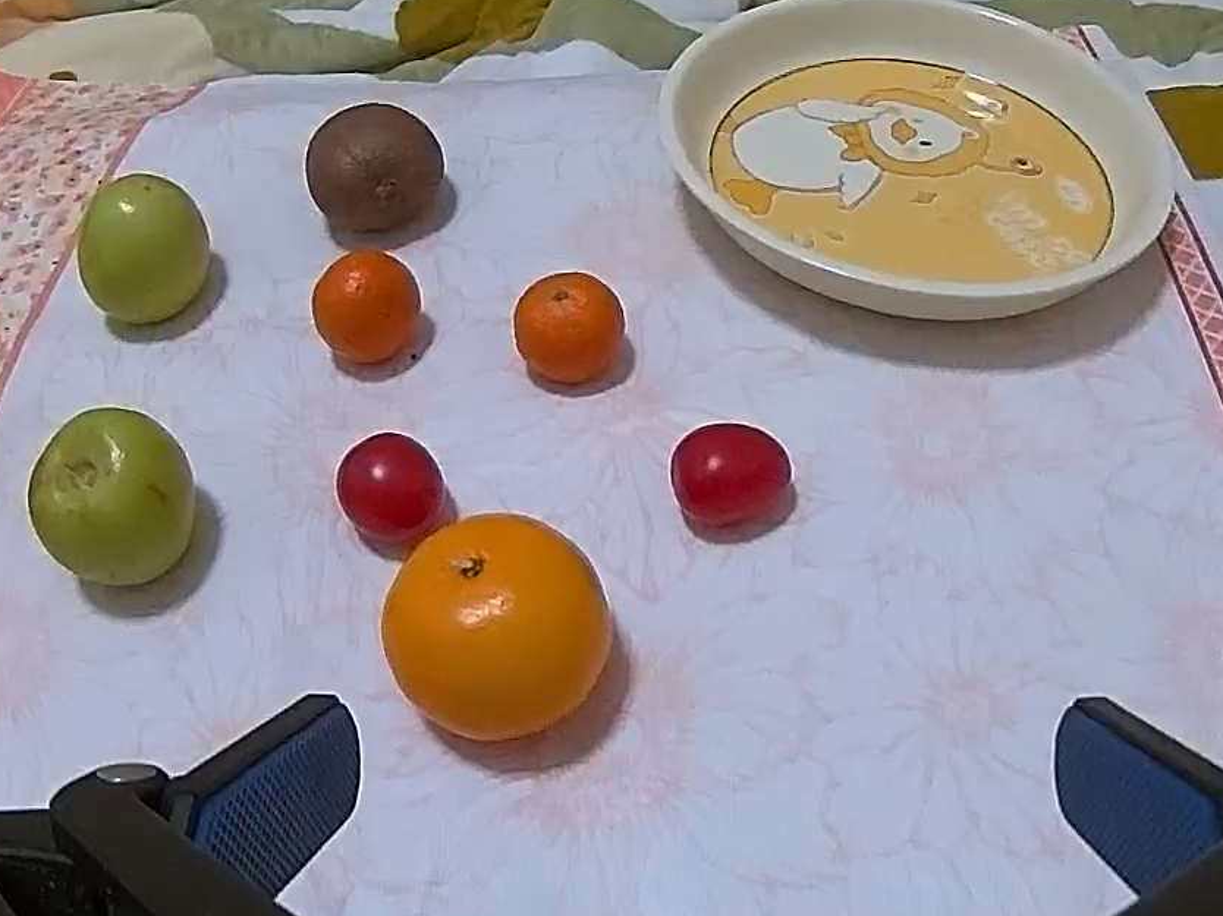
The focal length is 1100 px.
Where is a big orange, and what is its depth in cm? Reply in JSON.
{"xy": [491, 613], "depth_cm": 25.7}
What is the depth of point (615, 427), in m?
0.349
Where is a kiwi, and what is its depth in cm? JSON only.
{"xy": [377, 170], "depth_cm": 38.4}
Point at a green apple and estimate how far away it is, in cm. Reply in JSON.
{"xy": [109, 481], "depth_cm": 28.2}
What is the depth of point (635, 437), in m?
0.347
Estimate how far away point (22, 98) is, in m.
0.506
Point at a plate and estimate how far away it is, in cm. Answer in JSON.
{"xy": [915, 157], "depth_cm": 42.9}
